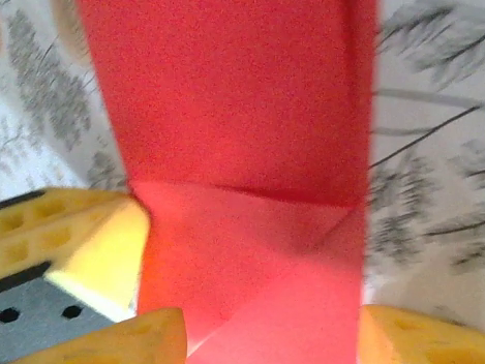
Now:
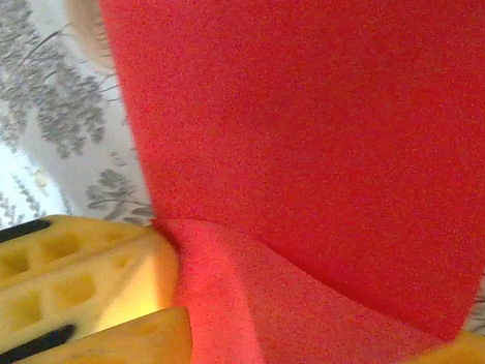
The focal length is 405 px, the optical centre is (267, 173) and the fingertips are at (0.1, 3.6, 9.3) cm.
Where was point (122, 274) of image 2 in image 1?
[94, 224]
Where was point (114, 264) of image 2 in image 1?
[88, 218]
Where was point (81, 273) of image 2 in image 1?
[61, 226]
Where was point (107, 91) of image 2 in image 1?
[87, 85]
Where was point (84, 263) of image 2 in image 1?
[64, 219]
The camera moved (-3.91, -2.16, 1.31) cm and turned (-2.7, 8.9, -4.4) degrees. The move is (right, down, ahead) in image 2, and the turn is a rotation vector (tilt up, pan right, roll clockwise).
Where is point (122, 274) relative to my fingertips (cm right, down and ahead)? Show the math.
In image 1: (94, 224)
Lens distortion: small
Without the rotation = (94, 224) rotated by (2.7, -8.9, 4.4) degrees = (12, 191)
Shift in x = 12 - 122 = -110 px
Pixels from centre = 12 - 267 = -255 px
Depth = (focal length * move right - pixels from centre * move ahead) / shift = (405 * (-3.91) - (-255) * 1.31) / (-110) = (-1583.55 - (-334.05)) / (-110) = -1249.5 / (-110) = 11.4 cm
Right of the camera = (x - centre x) * depth / focal length = (122 - 267) * 11.4 / 405 = -4.1 cm
Down from the camera = (y - centre y) * depth / focal length = (274 - 173) * 11.4 / 405 = 2.8 cm
Offset = (right, down, depth) - fingertips = (-4.1, 2.8, 11.4) - (0.1, 3.6, 9.3) = (-4.2, -0.8, 2.1) cm
Is that point where the fingertips would close? no
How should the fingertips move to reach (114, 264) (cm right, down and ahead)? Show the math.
In image 1: (88, 218)
Lens distortion: small
Without the rotation = (88, 218) rotated by (2.7, -8.9, 4.4) degrees = (5, 184)
Shift in x = 5 - 114 = -109 px
Pixels from centre = 5 - 267 = -262 px
Depth = (focal length * move right - pixels from centre * move ahead) / shift = (405 * (-3.91) - (-262) * 1.31) / (-109) = (-1583.55 - (-343.22)) / (-109) = -1240.33 / (-109) = 11.4 cm
Right of the camera = (x - centre x) * depth / focal length = (114 - 267) * 11.4 / 405 = -4.3 cm
Down from the camera = (y - centre y) * depth / focal length = (264 - 173) * 11.4 / 405 = 2.6 cm
Offset = (right, down, depth) - fingertips = (-4.3, 2.6, 11.4) - (0.1, 3.6, 9.3) = (-4.4, -1.0, 2.1) cm
Is that point where the fingertips would close? no
